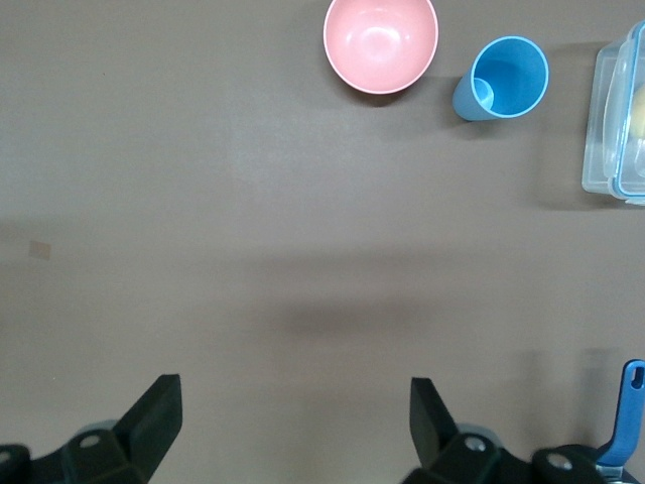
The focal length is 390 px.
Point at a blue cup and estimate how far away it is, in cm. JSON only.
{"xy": [504, 78], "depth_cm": 47.6}
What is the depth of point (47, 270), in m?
0.552
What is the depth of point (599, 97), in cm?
50.6
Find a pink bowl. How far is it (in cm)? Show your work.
Location: (380, 43)
Edge pixels: (325, 47), (436, 47)
Apparent size = 436 - 325 = 111 px
Physical size ≈ 13.3 cm
Depth = focal length × physical size / apparent size = 390 × 13.3 / 111 = 46.7 cm
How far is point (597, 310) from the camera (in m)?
0.559
